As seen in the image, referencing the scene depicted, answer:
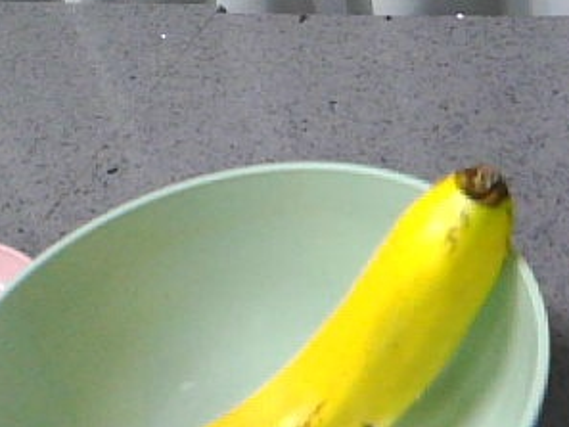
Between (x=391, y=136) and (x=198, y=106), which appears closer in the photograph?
(x=391, y=136)

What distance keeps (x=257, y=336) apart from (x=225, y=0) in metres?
0.40

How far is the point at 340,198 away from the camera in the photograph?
0.36 metres

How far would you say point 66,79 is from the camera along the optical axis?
0.69 metres

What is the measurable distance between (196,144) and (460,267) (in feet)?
1.02

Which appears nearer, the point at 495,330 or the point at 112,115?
the point at 495,330

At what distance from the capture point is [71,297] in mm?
370

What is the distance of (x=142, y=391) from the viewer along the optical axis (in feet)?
1.25

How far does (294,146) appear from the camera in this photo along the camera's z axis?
0.56 meters

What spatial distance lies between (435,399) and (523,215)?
0.16 m

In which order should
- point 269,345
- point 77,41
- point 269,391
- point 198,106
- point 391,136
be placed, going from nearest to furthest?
point 269,391 < point 269,345 < point 391,136 < point 198,106 < point 77,41

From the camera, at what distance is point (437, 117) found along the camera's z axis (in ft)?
1.81

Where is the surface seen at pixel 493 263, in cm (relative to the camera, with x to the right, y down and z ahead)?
(6.9, 1.6, 30.3)

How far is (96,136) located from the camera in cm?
61.9

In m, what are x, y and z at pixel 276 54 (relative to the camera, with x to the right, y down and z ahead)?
(-0.005, -0.109, 0.656)

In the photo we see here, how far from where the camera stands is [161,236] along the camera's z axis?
0.38 meters

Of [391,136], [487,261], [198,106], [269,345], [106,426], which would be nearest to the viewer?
[487,261]

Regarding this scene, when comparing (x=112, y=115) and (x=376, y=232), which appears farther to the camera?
(x=112, y=115)

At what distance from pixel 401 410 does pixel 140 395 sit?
0.11 metres

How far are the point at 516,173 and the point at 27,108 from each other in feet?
1.14

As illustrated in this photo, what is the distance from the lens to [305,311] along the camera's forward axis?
0.39 metres

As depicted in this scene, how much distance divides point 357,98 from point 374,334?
0.979ft

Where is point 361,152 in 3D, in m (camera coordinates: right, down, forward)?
(0.044, -0.035, 0.541)
